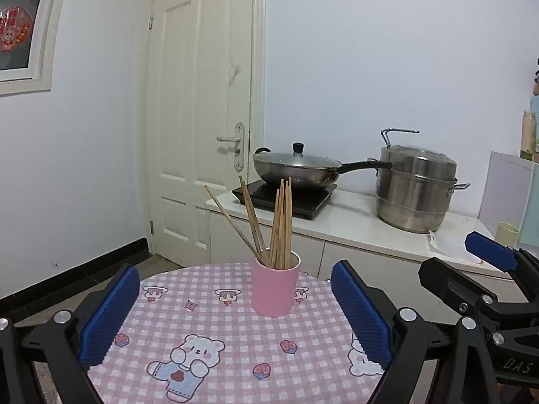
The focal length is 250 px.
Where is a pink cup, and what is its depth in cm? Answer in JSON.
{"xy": [272, 287], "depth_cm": 39.4}
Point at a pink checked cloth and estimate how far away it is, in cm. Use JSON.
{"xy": [201, 378], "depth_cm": 28.1}
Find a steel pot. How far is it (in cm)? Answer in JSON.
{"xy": [308, 171], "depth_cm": 72.5}
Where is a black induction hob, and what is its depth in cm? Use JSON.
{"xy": [308, 203], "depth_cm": 70.6}
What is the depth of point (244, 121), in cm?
121.4
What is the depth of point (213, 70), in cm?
124.1
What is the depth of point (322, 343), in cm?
34.2
